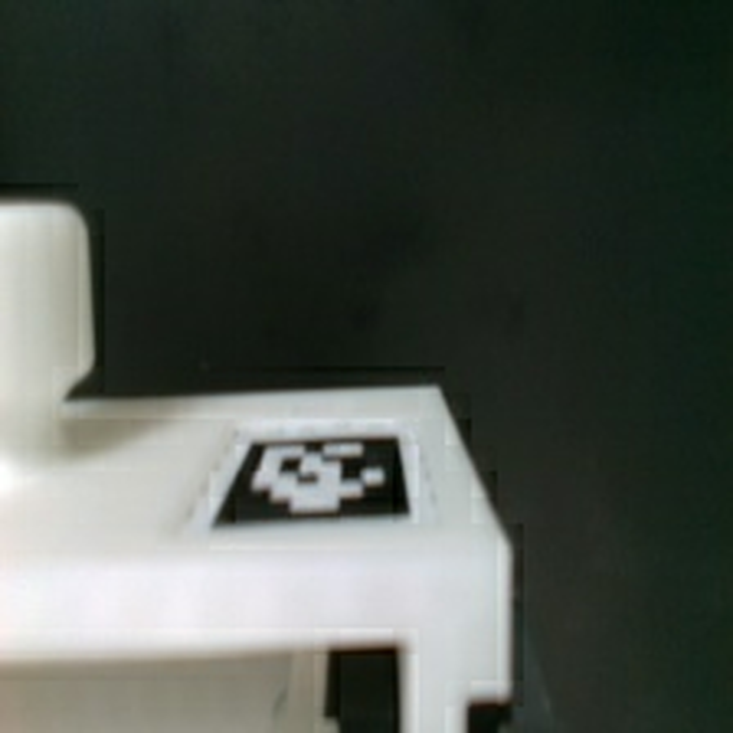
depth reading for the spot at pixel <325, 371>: 13 centimeters.
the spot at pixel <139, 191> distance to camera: 12 centimeters.
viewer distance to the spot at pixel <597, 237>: 12 centimeters.
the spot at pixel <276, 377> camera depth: 13 centimeters.
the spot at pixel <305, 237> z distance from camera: 12 centimeters.
